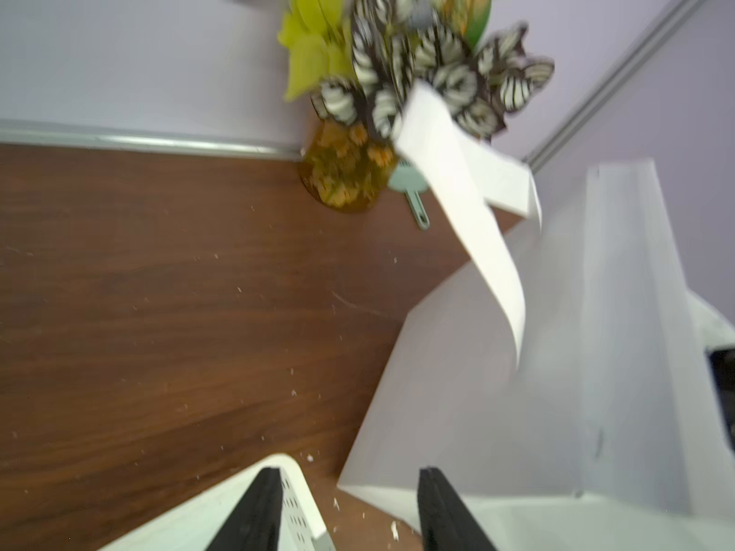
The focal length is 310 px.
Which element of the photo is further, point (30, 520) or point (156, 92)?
point (156, 92)

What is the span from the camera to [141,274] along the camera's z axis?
1.114 ft

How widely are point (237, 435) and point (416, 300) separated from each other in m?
0.294

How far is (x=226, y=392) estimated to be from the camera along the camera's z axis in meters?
0.313

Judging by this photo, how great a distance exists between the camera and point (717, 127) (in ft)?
1.804

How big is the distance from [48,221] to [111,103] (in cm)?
16.8

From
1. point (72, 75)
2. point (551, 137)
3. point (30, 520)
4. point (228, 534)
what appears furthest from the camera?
point (551, 137)

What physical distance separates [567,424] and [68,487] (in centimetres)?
36.6

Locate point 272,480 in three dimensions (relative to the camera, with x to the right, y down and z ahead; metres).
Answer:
(-0.027, 0.054, 0.082)

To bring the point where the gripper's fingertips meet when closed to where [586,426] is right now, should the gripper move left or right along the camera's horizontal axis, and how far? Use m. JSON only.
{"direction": "right", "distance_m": 0.088}

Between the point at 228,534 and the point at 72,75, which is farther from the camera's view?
the point at 72,75

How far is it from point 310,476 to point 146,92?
486mm

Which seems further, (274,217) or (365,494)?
(274,217)

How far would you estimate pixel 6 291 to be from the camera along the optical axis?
283 millimetres

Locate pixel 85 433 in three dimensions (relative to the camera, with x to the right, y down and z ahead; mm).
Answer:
(-254, 133, 254)

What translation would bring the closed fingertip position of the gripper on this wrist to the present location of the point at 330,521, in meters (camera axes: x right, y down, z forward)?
(-0.033, 0.174, 0.201)

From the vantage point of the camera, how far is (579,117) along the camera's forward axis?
0.715 meters

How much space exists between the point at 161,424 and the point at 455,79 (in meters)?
0.397

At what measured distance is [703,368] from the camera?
0.395 feet

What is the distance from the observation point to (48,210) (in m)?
0.335

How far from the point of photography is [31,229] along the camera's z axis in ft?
1.048

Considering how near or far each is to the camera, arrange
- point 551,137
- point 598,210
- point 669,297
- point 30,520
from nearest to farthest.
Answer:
1. point 669,297
2. point 598,210
3. point 30,520
4. point 551,137

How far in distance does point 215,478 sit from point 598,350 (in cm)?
31.8

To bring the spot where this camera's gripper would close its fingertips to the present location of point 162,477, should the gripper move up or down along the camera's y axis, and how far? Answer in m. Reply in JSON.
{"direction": "down", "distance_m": 0.115}

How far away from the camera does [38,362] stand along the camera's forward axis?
266 mm

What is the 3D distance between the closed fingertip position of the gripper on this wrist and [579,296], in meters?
0.138

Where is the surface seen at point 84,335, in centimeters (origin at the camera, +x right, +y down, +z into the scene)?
(-28.3, 5.7, 28.9)
